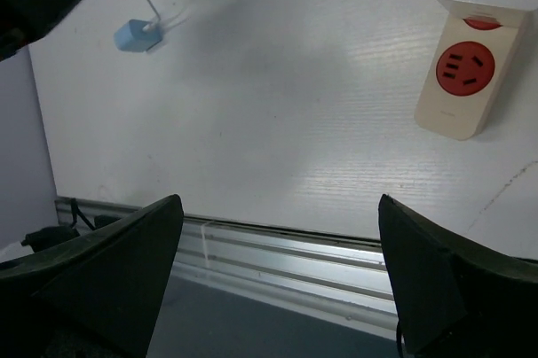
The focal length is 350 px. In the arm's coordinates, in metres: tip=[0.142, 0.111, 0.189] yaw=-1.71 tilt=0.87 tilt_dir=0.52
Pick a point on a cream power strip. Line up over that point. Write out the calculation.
Cream power strip: at (474, 53)
Where the gripper would land: (416, 142)
Offset right in the picture ~ 0.042 m
Offset up in the picture ~ 0.069 m
Picture right, in the arm's axes = (cos(yaw), sin(yaw)) = (cos(-1.71), sin(-1.71)) = (-0.139, -0.990)
Picture up, in the arm's axes = (-sin(yaw), cos(yaw)) = (0.990, -0.139)
Move = offset right * picture right + offset up * picture up = 0.042 * (-0.139, -0.990) + 0.069 * (0.990, -0.139) = (0.062, -0.051) m
Target = tip + move = (0.142, 0.111) + (0.062, -0.051) = (0.204, 0.060) m
Distance to move = sqrt(0.062**2 + (-0.051)**2) = 0.080 m
Lined up to begin with (within 0.02 m)? 0.080 >= 0.02, so no
